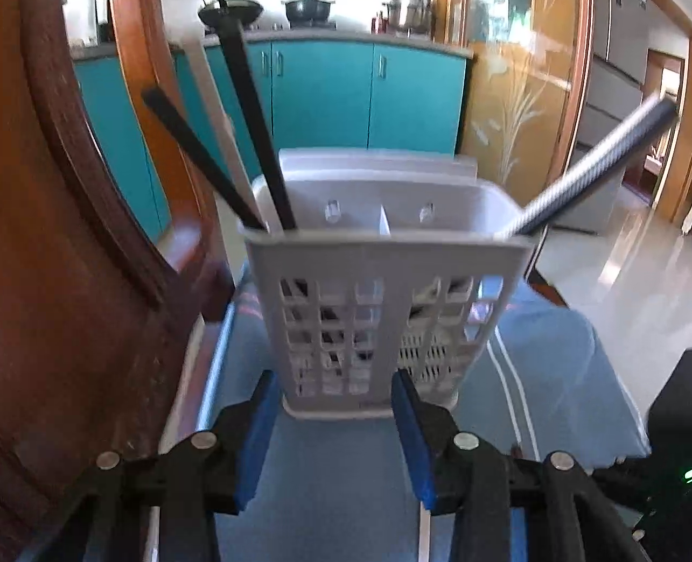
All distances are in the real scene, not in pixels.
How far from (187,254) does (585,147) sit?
1730mm

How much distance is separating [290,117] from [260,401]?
1.37 m

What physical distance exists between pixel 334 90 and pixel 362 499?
136.7 cm

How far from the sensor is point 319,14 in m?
1.13

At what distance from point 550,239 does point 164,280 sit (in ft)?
5.53

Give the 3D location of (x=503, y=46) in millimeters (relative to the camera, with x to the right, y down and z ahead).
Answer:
(590, -877, 889)

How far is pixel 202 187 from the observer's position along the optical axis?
0.23 meters

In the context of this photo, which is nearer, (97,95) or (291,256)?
(291,256)

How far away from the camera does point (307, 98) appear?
1198 millimetres

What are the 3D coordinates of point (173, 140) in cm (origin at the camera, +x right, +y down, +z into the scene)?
(-11.6, -9.7, 18.9)

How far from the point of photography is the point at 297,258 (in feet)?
0.42

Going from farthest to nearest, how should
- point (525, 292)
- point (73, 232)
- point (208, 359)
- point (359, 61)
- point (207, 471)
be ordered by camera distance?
point (359, 61), point (525, 292), point (208, 359), point (73, 232), point (207, 471)

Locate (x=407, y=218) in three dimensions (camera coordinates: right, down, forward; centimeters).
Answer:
(3.5, -3.6, 18.4)

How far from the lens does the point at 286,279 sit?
136mm

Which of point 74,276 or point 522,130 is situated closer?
point 74,276

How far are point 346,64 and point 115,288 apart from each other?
132.7cm

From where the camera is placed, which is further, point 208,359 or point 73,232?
point 208,359

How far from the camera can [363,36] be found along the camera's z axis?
1.05 metres

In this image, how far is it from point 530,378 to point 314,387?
0.19 metres

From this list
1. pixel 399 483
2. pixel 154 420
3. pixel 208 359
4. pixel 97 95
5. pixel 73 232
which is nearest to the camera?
pixel 73 232

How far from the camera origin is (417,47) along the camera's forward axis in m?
1.09

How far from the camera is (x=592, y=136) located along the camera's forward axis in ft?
3.78

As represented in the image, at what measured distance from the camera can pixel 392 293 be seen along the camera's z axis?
0.15m
